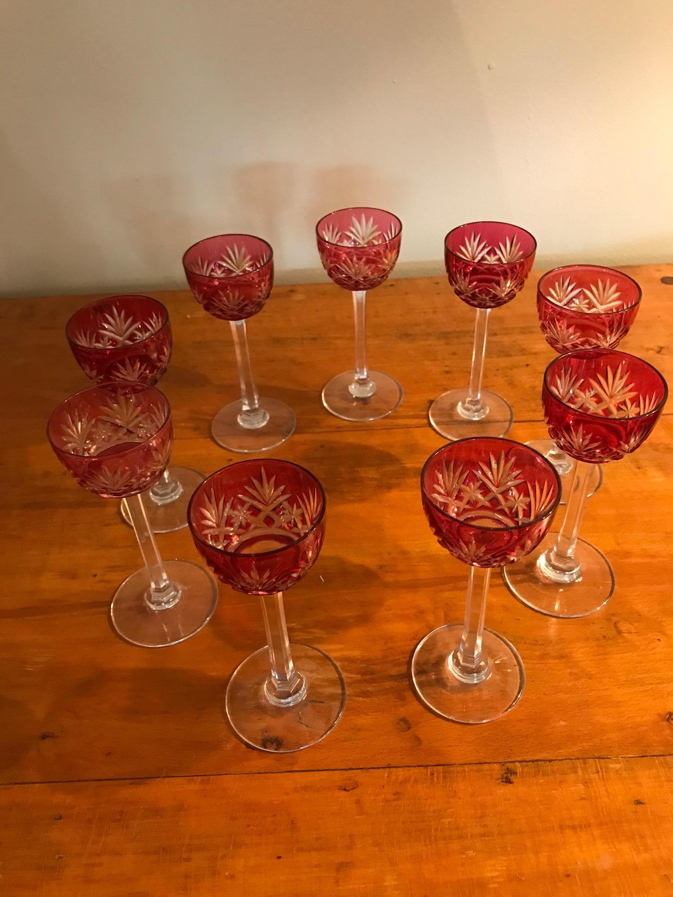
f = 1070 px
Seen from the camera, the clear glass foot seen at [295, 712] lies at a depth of 476 mm.
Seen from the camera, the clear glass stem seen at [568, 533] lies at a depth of 533 mm.
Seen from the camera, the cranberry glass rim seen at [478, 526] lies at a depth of 415 mm.
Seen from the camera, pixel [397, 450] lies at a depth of 601 mm.
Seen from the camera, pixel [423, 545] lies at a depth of 539 mm.
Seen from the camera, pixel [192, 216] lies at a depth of 719 mm.
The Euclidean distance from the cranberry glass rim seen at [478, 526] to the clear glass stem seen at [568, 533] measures 133 mm.
